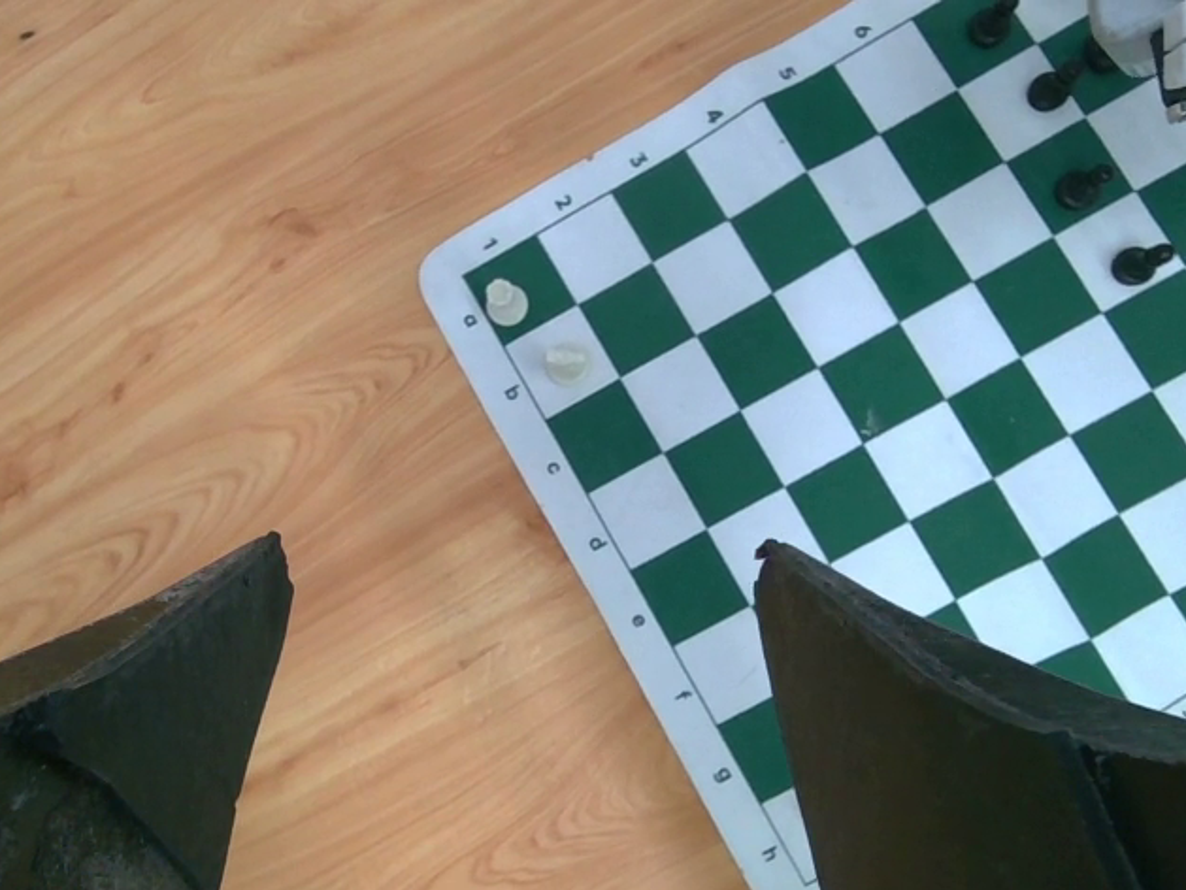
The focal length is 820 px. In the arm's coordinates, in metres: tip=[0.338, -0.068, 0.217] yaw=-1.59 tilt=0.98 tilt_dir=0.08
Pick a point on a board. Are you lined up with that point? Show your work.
Board: pixel (889, 391)
Where the gripper would land, going straight down: (590, 540)
Gap right in the picture ≈ 0.124 m
Gap up in the picture ≈ 0.063 m
Picture right, in the arm's axes = (cos(yaw), sin(yaw)) = (cos(-1.59), sin(-1.59)) = (-0.019, -1.000)
Picture up, in the arm's axes = (-sin(yaw), cos(yaw)) = (1.000, -0.019)
Move = gap right × picture right + gap up × picture up = 0.124 × (-0.019, -1.000) + 0.063 × (1.000, -0.019) = (0.061, -0.125) m
New position = tip + move = (0.338, -0.068) + (0.061, -0.125) = (0.399, -0.193) m
Length of the move = √(0.061² + (-0.125)²) = 0.139 m
Lined up (within 0.02 m)? 0.139 ≥ 0.02, so no
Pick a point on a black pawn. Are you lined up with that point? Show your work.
Black pawn: pixel (1139, 263)
Where the gripper would land, going straight down: (590, 540)
Gap right in the picture ≈ 0.220 m
Gap up in the picture ≈ 0.113 m
Picture right, in the arm's axes = (cos(yaw), sin(yaw)) = (cos(-1.59), sin(-1.59)) = (-0.019, -1.000)
Picture up, in the arm's axes = (-sin(yaw), cos(yaw)) = (1.000, -0.019)
Move = gap right × picture right + gap up × picture up = 0.220 × (-0.019, -1.000) + 0.113 × (1.000, -0.019) = (0.109, -0.222) m
New position = tip + move = (0.338, -0.068) + (0.109, -0.222) = (0.447, -0.290) m
Length of the move = √(0.109² + (-0.222)²) = 0.247 m
Lined up (within 0.02 m)? 0.247 ≥ 0.02, so no
